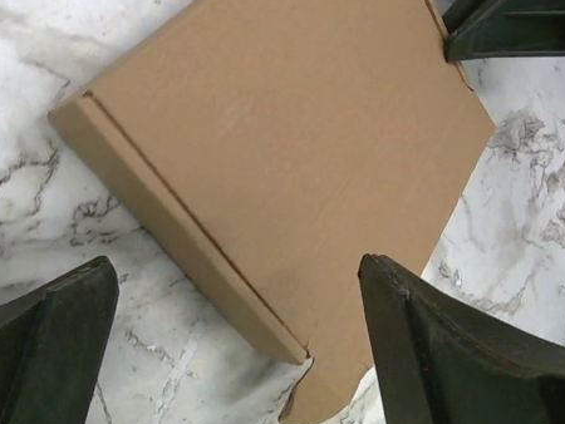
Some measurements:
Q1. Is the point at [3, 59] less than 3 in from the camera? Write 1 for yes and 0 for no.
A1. 0

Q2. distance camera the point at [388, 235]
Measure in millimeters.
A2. 240 mm.

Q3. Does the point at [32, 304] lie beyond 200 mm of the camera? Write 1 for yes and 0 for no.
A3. 0

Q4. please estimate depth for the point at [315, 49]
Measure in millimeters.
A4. 211 mm.

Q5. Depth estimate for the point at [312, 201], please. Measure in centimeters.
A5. 20.5 cm.

